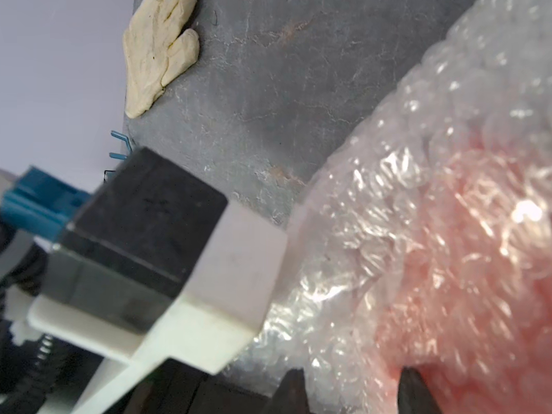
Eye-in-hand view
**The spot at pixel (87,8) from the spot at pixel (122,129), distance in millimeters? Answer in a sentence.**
It comes to 173 millimeters.

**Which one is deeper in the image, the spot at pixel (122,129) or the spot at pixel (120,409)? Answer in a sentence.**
My answer is the spot at pixel (122,129).

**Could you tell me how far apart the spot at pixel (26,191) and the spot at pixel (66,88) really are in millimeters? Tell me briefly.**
Somewhere around 640 millimeters.

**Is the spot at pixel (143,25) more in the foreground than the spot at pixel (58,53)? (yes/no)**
yes

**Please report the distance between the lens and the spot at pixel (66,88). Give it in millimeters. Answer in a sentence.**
That's 639 millimeters.

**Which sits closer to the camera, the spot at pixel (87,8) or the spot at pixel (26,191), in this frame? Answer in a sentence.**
That would be the spot at pixel (26,191).

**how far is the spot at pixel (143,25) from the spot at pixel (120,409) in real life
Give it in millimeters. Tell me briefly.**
Just about 491 millimeters.

